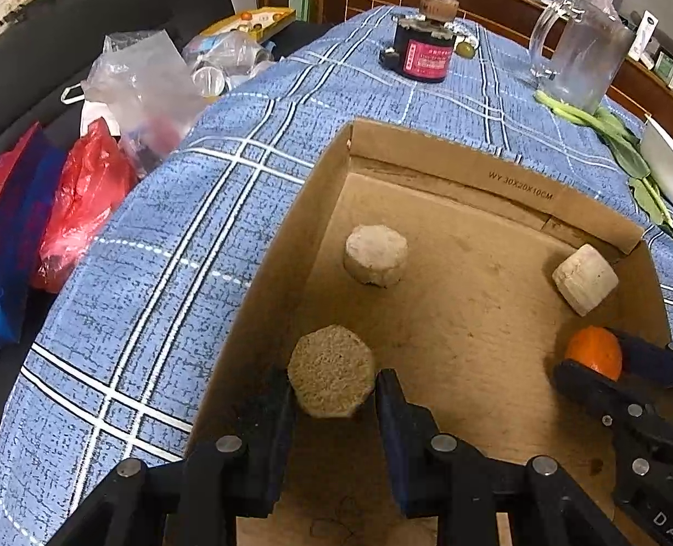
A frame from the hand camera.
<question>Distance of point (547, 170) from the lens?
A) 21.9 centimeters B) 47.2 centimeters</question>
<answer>A)</answer>
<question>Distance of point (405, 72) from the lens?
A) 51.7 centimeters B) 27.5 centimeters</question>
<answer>B)</answer>
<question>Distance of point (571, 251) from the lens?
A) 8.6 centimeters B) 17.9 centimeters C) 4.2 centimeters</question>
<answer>B)</answer>
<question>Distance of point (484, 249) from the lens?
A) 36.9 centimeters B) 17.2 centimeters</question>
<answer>B)</answer>
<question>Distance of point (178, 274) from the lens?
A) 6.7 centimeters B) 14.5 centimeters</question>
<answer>B)</answer>
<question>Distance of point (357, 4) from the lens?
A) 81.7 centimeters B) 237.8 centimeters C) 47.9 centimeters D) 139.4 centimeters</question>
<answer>A)</answer>
